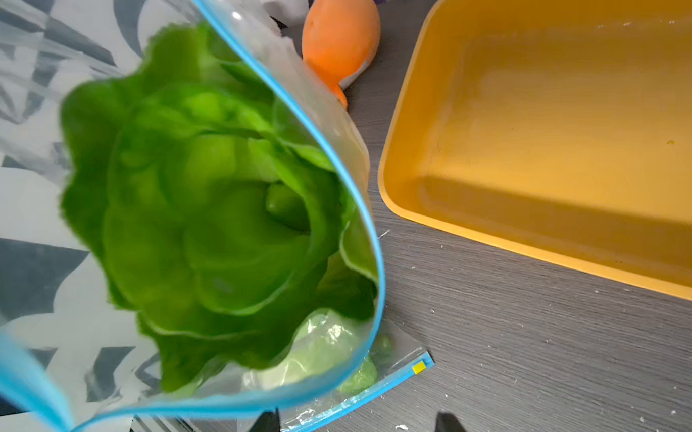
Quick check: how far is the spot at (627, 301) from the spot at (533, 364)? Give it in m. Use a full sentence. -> Taking depth into account, the spot at (627, 301) and the spot at (533, 364) are 0.095m apart.
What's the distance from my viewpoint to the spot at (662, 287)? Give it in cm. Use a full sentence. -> The distance between the lens and the spot at (662, 287) is 21.2cm.
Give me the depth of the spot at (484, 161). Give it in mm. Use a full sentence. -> The z-distance from the camera to the spot at (484, 161) is 370mm.
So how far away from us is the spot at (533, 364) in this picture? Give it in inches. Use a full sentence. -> The depth of the spot at (533, 364) is 12.0in.
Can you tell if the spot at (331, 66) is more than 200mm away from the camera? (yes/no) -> yes
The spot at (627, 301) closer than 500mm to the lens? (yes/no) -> yes
